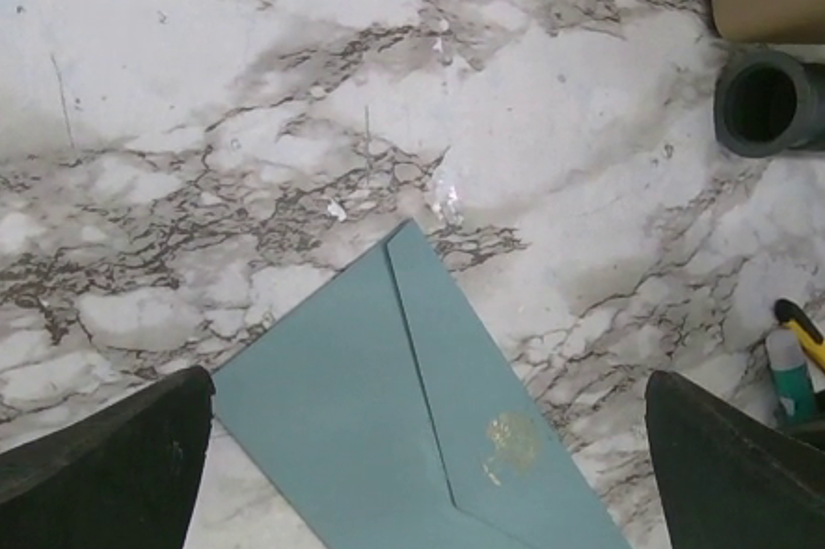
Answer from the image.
How big is the gap between the gripper tips and the envelope at pixel (382, 408)? 160 mm
What's the distance from the claw tips to the hose at pixel (779, 105)? 309 mm
